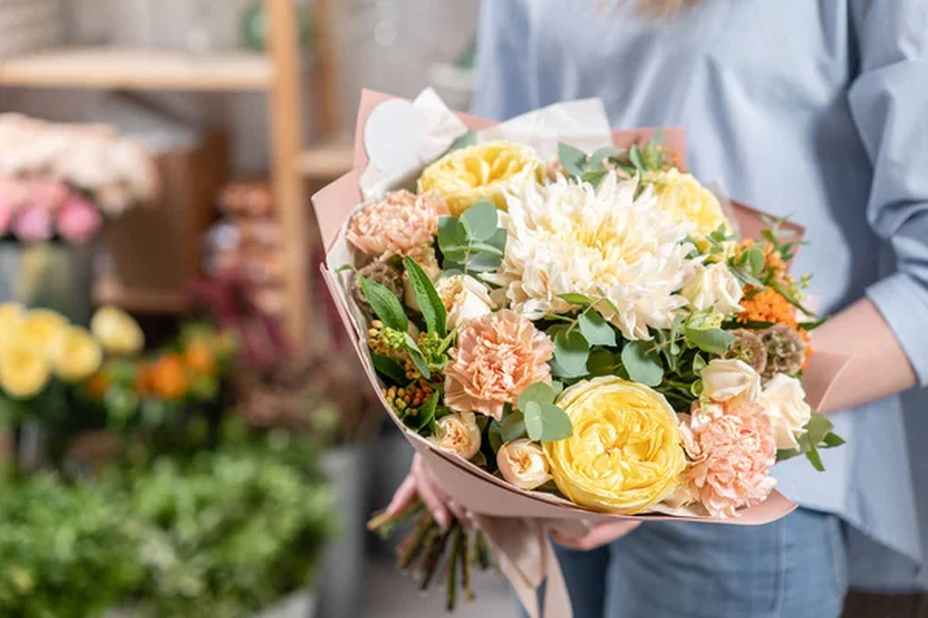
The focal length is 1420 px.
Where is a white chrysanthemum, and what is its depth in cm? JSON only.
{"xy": [594, 254], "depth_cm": 87.9}
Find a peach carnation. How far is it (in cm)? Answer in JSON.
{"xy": [727, 458], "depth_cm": 86.5}
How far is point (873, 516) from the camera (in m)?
1.115
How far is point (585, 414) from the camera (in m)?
0.861
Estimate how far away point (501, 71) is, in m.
1.295
